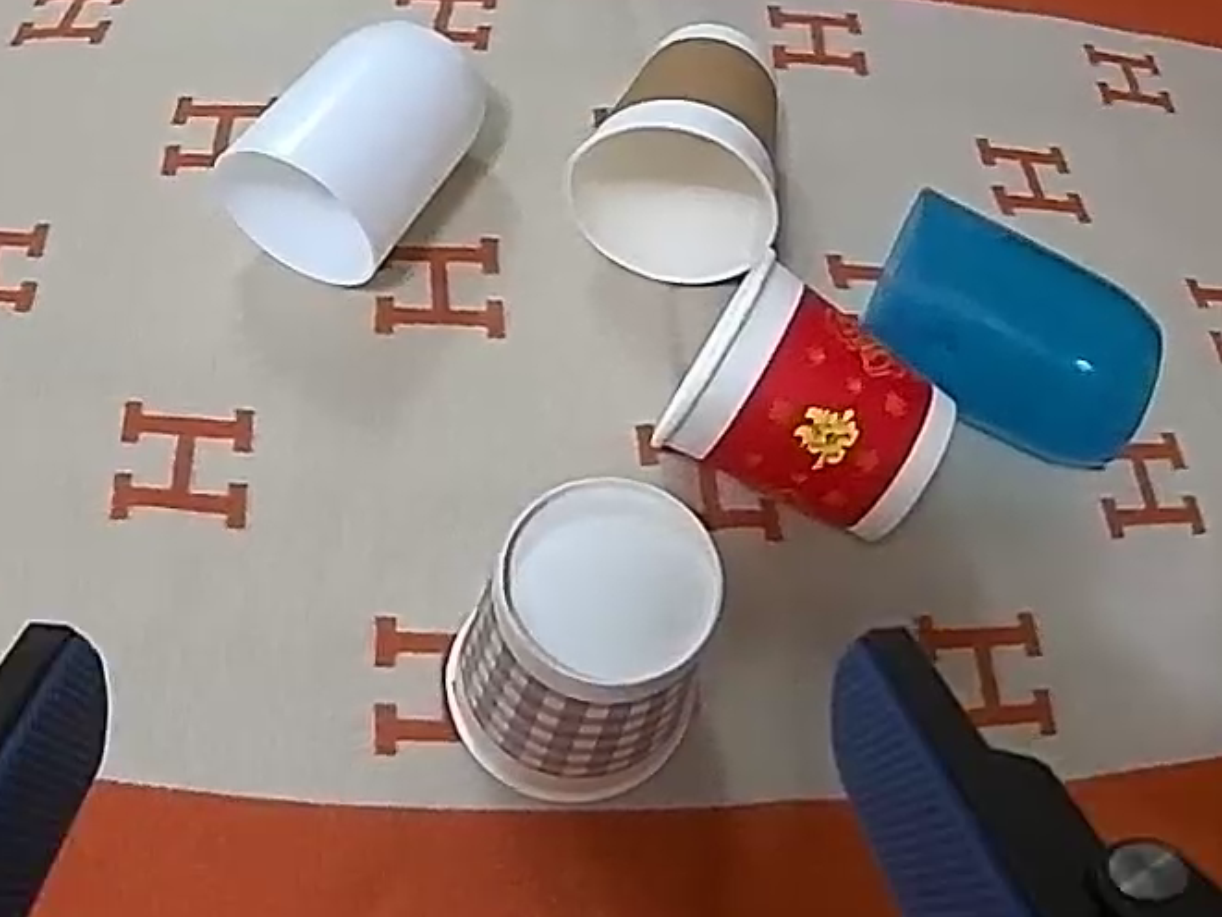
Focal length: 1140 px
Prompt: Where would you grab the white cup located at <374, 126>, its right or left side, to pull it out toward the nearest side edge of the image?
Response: Left.

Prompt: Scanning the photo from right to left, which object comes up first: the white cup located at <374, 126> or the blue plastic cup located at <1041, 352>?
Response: The blue plastic cup.

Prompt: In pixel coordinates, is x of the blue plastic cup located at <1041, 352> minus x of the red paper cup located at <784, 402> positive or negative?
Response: Positive.

